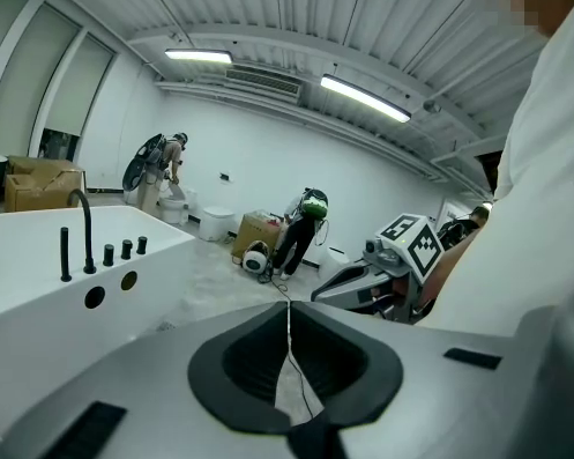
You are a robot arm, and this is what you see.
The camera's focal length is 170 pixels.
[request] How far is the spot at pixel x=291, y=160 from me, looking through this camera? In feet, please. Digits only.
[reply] 9.8
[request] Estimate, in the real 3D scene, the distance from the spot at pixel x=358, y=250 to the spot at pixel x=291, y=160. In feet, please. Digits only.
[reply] 6.8
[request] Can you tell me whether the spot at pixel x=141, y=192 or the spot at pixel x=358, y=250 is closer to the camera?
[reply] spot at pixel x=141, y=192
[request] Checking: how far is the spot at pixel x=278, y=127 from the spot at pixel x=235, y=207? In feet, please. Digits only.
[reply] 5.5
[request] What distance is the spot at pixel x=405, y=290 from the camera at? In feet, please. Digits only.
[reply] 0.7
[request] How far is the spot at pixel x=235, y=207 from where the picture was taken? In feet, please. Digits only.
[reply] 10.3
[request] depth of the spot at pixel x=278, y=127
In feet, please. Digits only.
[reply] 9.5
